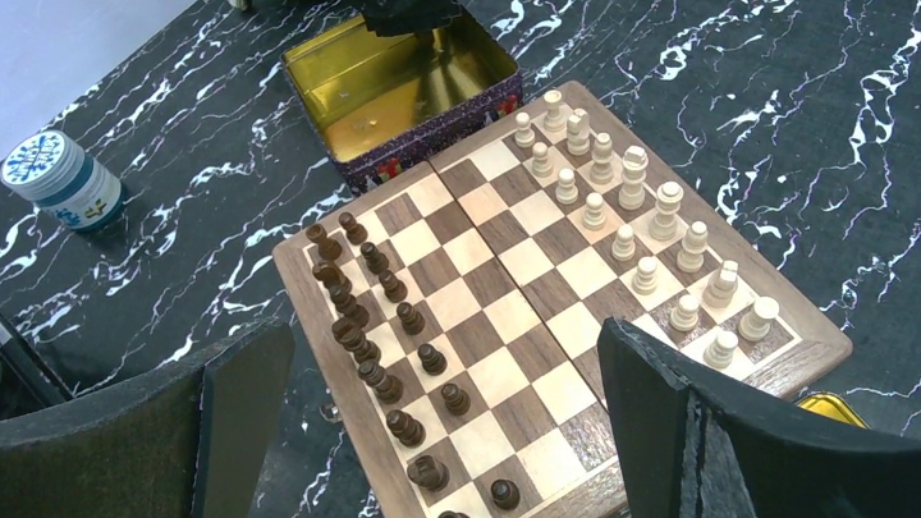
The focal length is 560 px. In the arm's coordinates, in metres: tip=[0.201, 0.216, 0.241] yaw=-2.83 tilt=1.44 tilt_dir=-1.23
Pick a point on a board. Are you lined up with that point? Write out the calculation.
Board: pixel (531, 435)
Spot straight below the gripper: (529, 478)
Gap right in the image ≈ 0.003 m
Gap up in the image ≈ 0.024 m
Image right, in the arm's axes = (cos(yaw), sin(yaw)) = (cos(-2.83), sin(-2.83)) = (-0.952, -0.307)
Image up, in the arm's axes = (-sin(yaw), cos(yaw)) = (0.307, -0.952)
Move = gap right · image right + gap up · image up = 0.003 · (-0.952, -0.307) + 0.024 · (0.307, -0.952) = (0.005, -0.024) m
Target = tip + move = (0.201, 0.216) + (0.005, -0.024) = (0.206, 0.192) m
Length of the move = √(0.005² + (-0.024)²) = 0.025 m
Lined up (within 0.02 m)? 0.025 ≥ 0.02, so no
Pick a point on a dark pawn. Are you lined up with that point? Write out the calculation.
Dark pawn: pixel (407, 429)
Spot straight below the gripper: (529, 478)
Gap right in the image ≈ -0.064 m
Gap up in the image ≈ 0.025 m
Image right, in the arm's axes = (cos(yaw), sin(yaw)) = (cos(-2.83), sin(-2.83)) = (-0.952, -0.307)
Image up, in the arm's axes = (-sin(yaw), cos(yaw)) = (0.307, -0.952)
Move = gap right · image right + gap up · image up = -0.064 · (-0.952, -0.307) + 0.025 · (0.307, -0.952) = (0.069, -0.004) m
Target = tip + move = (0.201, 0.216) + (0.069, -0.004) = (0.270, 0.212) m
Length of the move = √(0.069² + (-0.004)²) = 0.069 m
Lined up (within 0.02 m)? 0.069 ≥ 0.02, so no
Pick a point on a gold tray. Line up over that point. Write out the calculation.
Gold tray: pixel (376, 83)
Spot straight below the gripper: (529, 478)
Gap right in the image ≈ -0.121 m
Gap up in the image ≈ 0.370 m
Image right, in the arm's axes = (cos(yaw), sin(yaw)) = (cos(-2.83), sin(-2.83)) = (-0.952, -0.307)
Image up, in the arm's axes = (-sin(yaw), cos(yaw)) = (0.307, -0.952)
Move = gap right · image right + gap up · image up = -0.121 · (-0.952, -0.307) + 0.370 · (0.307, -0.952) = (0.229, -0.315) m
Target = tip + move = (0.201, 0.216) + (0.229, -0.315) = (0.430, -0.099) m
Length of the move = √(0.229² + (-0.315)²) = 0.389 m
Already lined up (within 0.02 m)? 0.389 ≥ 0.02, so no
